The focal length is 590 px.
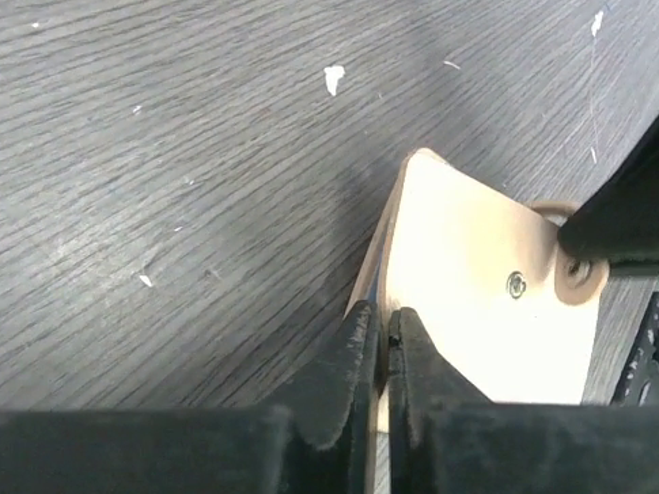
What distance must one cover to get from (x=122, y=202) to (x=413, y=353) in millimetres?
67

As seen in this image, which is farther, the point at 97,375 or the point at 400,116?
the point at 400,116

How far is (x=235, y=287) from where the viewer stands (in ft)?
0.46

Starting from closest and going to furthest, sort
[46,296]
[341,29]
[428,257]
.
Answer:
[46,296] → [428,257] → [341,29]

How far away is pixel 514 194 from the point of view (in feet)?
0.77

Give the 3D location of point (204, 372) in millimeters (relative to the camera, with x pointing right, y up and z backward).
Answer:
(-27, -27, -131)

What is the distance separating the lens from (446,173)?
16.3cm

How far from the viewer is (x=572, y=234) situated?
6.94 inches

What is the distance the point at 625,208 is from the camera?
0.544 feet

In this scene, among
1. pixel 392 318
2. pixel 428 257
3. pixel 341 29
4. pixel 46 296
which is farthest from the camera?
pixel 341 29

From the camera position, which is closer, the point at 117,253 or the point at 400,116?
the point at 117,253

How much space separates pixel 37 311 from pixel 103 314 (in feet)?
0.04

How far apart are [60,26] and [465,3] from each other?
0.16m

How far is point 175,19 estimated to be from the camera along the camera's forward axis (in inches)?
5.49

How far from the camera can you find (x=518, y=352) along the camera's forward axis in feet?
0.57

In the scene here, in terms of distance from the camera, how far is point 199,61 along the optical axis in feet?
0.47

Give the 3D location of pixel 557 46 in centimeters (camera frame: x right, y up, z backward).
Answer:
(11.5, 10.1, -28.5)

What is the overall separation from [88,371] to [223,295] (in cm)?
3.3

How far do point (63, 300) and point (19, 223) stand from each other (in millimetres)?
16

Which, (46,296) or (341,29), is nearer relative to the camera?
(46,296)

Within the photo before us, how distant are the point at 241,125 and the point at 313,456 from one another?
0.12m

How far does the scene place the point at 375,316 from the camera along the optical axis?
0.14 m

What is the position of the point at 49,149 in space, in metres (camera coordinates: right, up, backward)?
(-0.053, 0.018, -0.117)
